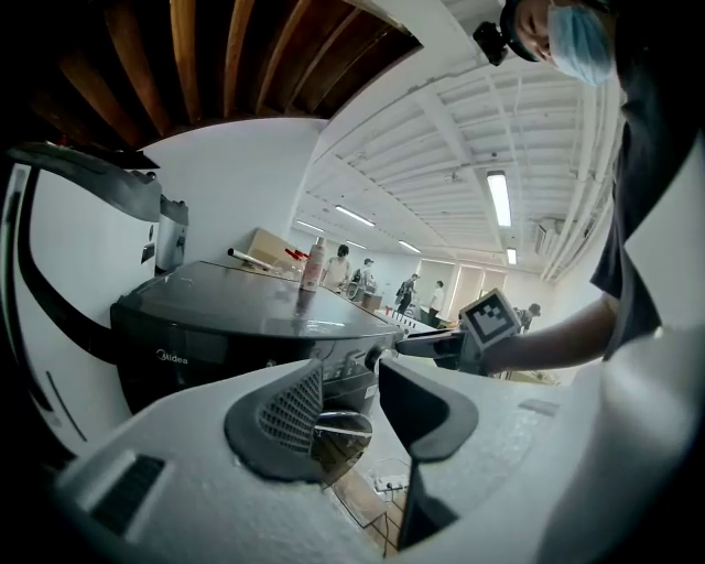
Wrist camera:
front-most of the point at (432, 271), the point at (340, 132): point at (340, 132)
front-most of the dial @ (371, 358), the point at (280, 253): dial @ (371, 358)
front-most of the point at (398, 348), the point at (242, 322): point at (242, 322)
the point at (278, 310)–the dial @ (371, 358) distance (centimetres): 23
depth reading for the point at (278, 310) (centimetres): 32
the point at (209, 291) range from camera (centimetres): 28
